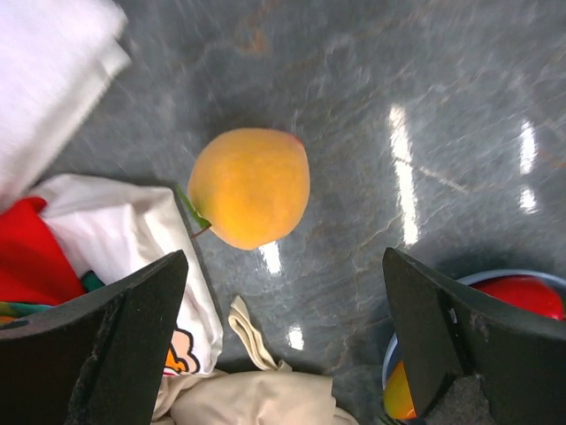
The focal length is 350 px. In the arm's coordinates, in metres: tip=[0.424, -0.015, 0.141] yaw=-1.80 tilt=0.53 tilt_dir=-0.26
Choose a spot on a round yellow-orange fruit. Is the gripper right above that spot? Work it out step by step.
Round yellow-orange fruit: pixel (250, 179)
Where the gripper would land: (282, 181)
Error right in the picture ≈ -0.016 m
Error up in the picture ≈ 0.024 m
Picture right, in the arm's axes = (cos(yaw), sin(yaw)) = (cos(-1.80), sin(-1.80)) = (-0.227, -0.974)
Picture up, in the arm's axes = (-sin(yaw), cos(yaw)) = (0.974, -0.227)
Move = error right * picture right + error up * picture up = -0.016 * (-0.227, -0.974) + 0.024 * (0.974, -0.227) = (0.027, 0.010) m
New position = tip + move = (0.424, -0.015) + (0.027, 0.010) = (0.451, -0.005) m
Length of the move = sqrt(0.027^2 + 0.010^2) = 0.029 m
Lined up (within 0.02 m)? 0.029 >= 0.02, so no
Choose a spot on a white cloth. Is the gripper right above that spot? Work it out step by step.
White cloth: pixel (62, 57)
Where the gripper would land: (282, 181)
Error right in the picture ≈ -0.120 m
Error up in the picture ≈ 0.085 m
Picture right, in the arm's axes = (cos(yaw), sin(yaw)) = (cos(-1.80), sin(-1.80)) = (-0.227, -0.974)
Picture up, in the arm's axes = (-sin(yaw), cos(yaw)) = (0.974, -0.227)
Move = error right * picture right + error up * picture up = -0.120 * (-0.227, -0.974) + 0.085 * (0.974, -0.227) = (0.110, 0.098) m
New position = tip + move = (0.424, -0.015) + (0.110, 0.098) = (0.534, 0.083) m
Length of the move = sqrt(0.110^2 + 0.098^2) = 0.147 m
Lined up (within 0.02 m)? 0.147 >= 0.02, so no
